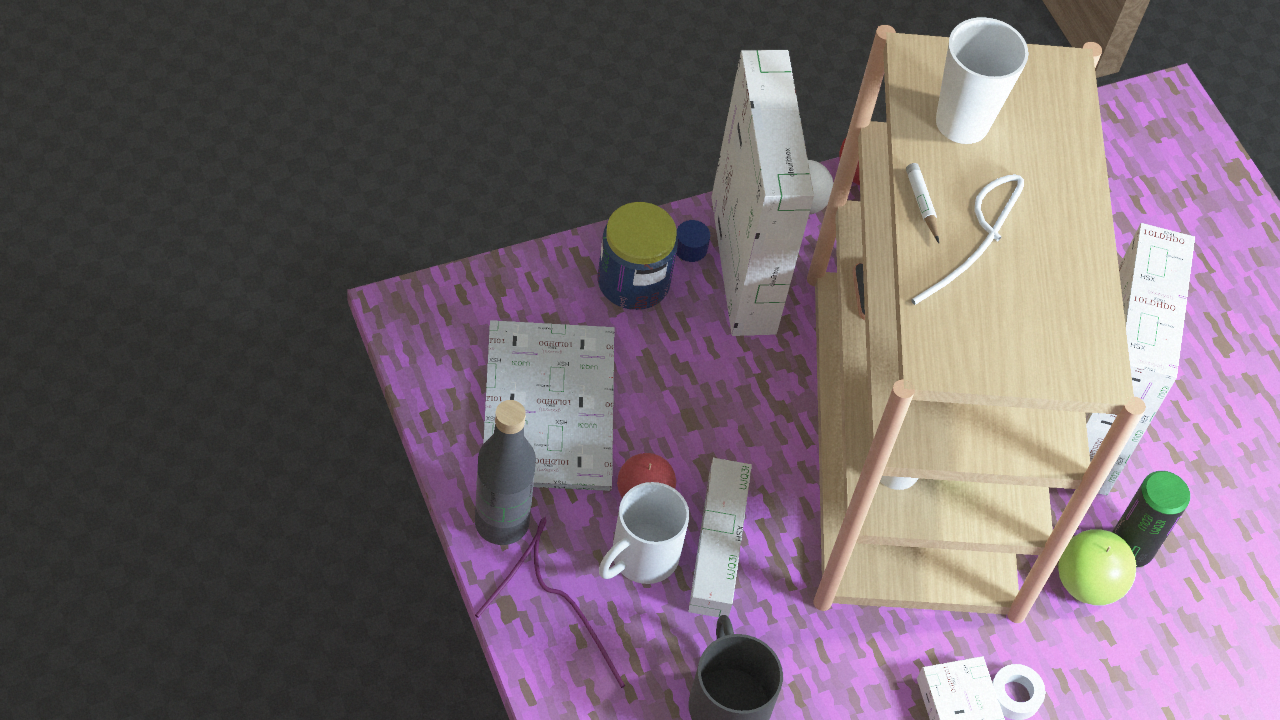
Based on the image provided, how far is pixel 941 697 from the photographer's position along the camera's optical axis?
2182mm

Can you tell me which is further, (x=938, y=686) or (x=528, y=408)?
(x=528, y=408)

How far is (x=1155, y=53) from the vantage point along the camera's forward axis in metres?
3.607

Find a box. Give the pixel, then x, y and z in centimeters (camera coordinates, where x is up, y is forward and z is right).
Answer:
[720,538], at (-19.3, 225.0, 8.7)

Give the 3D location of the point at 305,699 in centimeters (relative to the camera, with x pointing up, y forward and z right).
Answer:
(-46.1, 282.9, -45.4)

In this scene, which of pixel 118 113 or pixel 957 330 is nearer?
pixel 957 330

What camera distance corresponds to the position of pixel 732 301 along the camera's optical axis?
2.424m

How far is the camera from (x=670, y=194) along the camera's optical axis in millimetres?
3346

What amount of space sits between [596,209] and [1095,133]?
53.13 inches

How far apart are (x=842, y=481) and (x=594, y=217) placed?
42.83 inches

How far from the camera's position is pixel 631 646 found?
2214 mm

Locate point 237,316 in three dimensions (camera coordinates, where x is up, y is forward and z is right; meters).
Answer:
(0.066, 3.147, -0.608)

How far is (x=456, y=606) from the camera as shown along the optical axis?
292.4 centimetres

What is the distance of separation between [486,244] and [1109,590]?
4.379 feet

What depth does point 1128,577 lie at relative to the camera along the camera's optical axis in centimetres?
224.4

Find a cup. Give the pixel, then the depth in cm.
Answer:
[978, 77], 195.1 cm

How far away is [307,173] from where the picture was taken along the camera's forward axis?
10.833 ft

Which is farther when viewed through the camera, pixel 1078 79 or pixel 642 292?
pixel 642 292

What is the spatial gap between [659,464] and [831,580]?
8.99 inches
